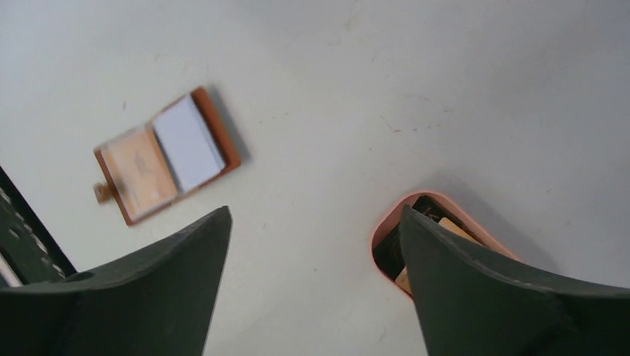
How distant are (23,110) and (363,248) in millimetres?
454

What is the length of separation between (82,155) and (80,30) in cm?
16.1

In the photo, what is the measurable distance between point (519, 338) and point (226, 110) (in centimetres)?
36.6

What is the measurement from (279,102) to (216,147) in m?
0.09

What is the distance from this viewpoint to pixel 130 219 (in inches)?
14.60

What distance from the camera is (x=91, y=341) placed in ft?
0.19

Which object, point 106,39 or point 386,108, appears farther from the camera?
point 106,39

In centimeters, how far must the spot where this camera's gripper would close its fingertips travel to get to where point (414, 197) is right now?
20.6

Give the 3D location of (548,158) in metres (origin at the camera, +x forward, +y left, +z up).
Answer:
(0.345, -0.251, 0.022)

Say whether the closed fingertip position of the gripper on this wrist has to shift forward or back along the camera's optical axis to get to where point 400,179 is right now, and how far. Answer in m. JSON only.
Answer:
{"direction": "forward", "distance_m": 0.207}

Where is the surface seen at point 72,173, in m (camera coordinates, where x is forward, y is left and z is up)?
(0.388, 0.301, 0.005)

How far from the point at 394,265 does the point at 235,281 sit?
0.18 metres

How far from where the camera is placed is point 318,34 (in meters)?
0.38

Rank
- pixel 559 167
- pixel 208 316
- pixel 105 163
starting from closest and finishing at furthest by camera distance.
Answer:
pixel 208 316 < pixel 559 167 < pixel 105 163

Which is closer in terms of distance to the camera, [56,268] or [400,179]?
[400,179]

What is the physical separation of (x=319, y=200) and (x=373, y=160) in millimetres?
75

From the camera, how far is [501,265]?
8.3 cm

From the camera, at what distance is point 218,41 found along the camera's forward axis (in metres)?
0.39

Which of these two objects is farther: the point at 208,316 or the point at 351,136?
the point at 351,136

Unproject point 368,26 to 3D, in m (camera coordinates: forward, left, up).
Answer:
(0.371, -0.059, 0.177)

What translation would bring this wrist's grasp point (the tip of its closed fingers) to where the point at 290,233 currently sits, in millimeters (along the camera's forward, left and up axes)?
(212, 30, -46)

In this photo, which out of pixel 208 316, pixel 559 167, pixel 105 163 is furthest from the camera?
pixel 105 163

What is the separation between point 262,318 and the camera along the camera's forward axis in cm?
35.8

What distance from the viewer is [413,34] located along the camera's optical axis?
1.202ft

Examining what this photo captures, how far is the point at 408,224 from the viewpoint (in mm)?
136

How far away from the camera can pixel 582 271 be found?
0.34m

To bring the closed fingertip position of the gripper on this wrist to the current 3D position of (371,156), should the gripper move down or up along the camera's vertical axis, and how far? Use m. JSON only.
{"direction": "up", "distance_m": 0.041}
